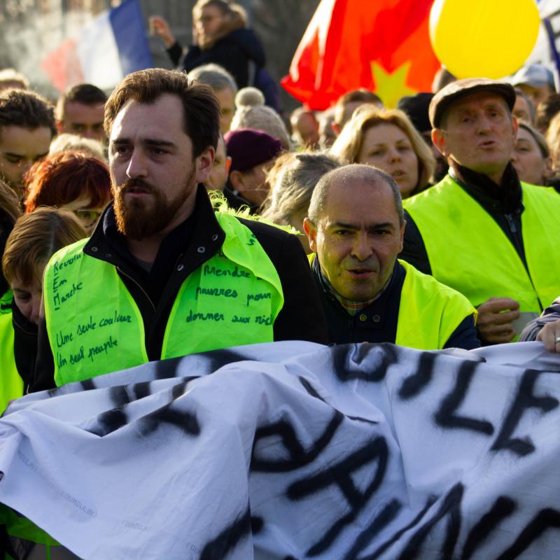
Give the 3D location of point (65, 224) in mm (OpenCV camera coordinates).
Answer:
(-773, -201, 4031)

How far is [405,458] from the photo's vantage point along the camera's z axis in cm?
295

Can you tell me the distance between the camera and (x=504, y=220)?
16.1 feet

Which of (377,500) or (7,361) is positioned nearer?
(377,500)

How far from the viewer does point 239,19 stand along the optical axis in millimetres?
8906

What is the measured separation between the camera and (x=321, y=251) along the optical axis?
3963mm

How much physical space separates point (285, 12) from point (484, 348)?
23979 millimetres

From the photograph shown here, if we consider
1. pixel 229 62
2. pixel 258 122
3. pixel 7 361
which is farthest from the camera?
pixel 229 62

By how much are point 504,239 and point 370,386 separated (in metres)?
1.90

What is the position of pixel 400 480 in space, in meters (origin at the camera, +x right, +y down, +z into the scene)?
(0.32, 0.53, 2.94)

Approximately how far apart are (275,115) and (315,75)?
2.07 metres

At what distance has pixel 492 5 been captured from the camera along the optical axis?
683cm

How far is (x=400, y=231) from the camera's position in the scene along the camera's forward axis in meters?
3.91

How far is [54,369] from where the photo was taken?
132 inches

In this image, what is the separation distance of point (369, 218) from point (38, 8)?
84.6 feet

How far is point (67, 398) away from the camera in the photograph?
3.06 m

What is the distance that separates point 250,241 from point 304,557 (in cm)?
97

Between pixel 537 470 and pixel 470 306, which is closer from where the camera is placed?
pixel 537 470

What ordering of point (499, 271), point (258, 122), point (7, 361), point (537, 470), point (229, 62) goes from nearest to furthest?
point (537, 470)
point (7, 361)
point (499, 271)
point (258, 122)
point (229, 62)

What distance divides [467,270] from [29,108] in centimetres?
248

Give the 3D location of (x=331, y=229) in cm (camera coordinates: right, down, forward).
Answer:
(18, -17, 391)

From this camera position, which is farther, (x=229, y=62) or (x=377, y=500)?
(x=229, y=62)

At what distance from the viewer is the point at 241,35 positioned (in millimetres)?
8938
